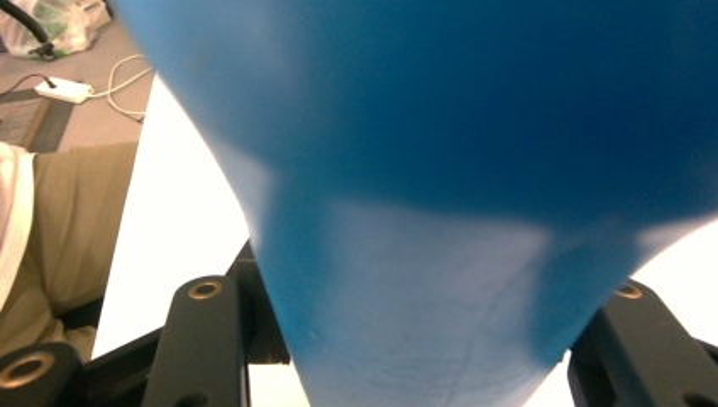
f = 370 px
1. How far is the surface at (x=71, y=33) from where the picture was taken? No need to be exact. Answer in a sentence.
The surface at (x=71, y=33) appears at a camera distance of 1.6 m.
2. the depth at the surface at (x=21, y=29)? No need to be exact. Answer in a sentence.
Seen from the camera, the surface at (x=21, y=29) lies at a depth of 1.5 m.
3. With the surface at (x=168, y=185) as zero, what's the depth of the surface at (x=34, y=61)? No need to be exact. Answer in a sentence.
With the surface at (x=168, y=185) set to zero depth, the surface at (x=34, y=61) sits at 1.3 m.
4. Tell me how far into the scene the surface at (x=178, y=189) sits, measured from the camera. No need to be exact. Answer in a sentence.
As far as I can tell, the surface at (x=178, y=189) is 0.2 m from the camera.
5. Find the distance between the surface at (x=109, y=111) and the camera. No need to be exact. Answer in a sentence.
The camera sees the surface at (x=109, y=111) at a depth of 1.3 m.
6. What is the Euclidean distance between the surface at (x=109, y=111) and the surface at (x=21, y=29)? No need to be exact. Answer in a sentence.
The real-world distance between the surface at (x=109, y=111) and the surface at (x=21, y=29) is approximately 0.6 m.
